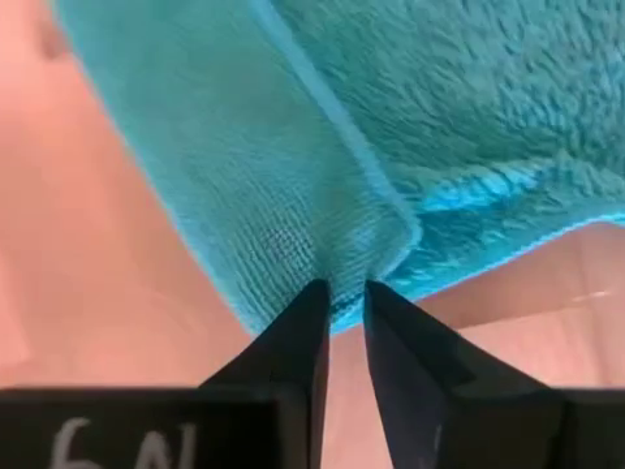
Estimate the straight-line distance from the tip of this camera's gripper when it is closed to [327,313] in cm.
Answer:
2.3

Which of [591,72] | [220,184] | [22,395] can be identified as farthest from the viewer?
[220,184]

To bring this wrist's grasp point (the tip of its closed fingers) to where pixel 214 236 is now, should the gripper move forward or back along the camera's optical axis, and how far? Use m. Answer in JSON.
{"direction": "forward", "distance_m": 0.020}

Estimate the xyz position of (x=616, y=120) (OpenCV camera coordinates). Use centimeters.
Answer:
(7.6, -2.8, 10.5)

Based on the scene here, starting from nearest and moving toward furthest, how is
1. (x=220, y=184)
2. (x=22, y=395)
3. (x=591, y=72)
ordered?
(x=22, y=395)
(x=591, y=72)
(x=220, y=184)

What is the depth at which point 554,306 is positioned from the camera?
0.379 ft

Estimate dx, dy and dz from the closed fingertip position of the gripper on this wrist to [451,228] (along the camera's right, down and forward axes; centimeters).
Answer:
(2.8, -1.9, 0.5)

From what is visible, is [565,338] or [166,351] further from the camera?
[166,351]

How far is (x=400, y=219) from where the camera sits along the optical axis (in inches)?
4.52

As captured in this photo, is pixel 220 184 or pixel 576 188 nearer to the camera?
pixel 576 188

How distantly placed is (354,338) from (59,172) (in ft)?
0.377

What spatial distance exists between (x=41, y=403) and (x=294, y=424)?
0.022 metres

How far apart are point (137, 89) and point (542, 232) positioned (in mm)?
124

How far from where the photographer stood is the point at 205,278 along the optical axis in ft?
0.454

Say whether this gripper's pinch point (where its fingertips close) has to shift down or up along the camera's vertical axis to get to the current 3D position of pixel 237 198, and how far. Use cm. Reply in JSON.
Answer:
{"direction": "up", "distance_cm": 2.9}

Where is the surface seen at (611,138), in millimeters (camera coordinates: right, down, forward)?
(75, -24, 106)

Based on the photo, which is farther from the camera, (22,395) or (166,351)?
(166,351)

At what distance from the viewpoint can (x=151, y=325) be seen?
0.478 ft

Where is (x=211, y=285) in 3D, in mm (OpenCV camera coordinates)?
(-33, 17, 138)

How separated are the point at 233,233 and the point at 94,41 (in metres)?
0.076

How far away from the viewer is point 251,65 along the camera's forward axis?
0.407 ft

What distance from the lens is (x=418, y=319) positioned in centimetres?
8.3

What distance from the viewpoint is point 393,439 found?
82mm

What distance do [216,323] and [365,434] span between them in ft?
0.194

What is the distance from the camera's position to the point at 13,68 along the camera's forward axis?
14.2cm

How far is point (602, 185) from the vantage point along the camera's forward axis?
10.4cm

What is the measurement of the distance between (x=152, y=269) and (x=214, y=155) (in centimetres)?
4.5
